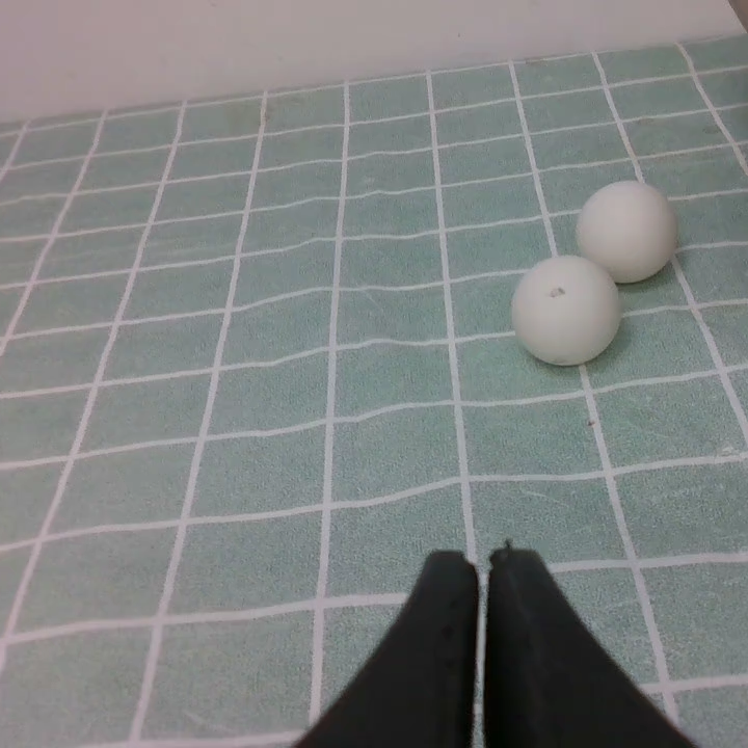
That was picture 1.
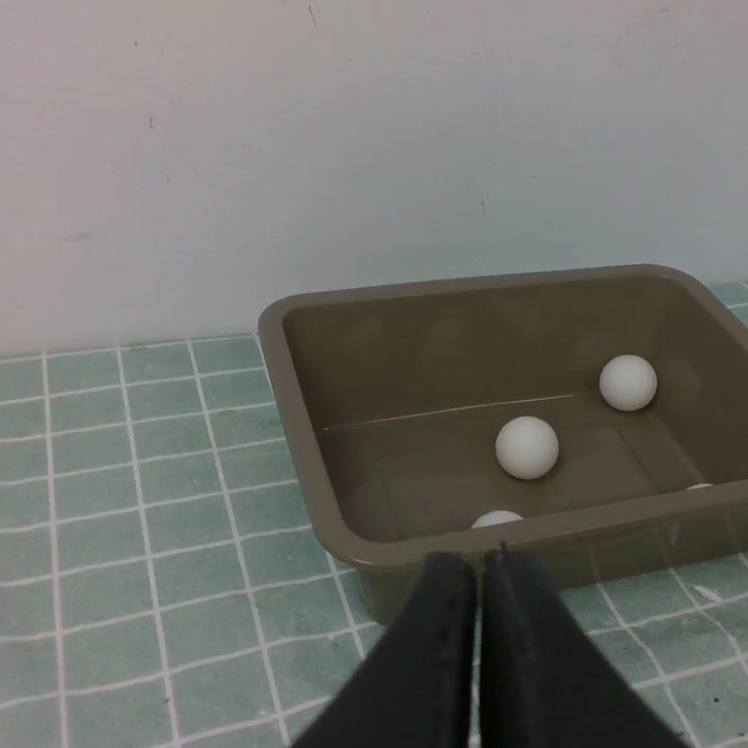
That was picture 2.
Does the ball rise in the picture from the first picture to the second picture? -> no
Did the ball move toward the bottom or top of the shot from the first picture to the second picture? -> bottom
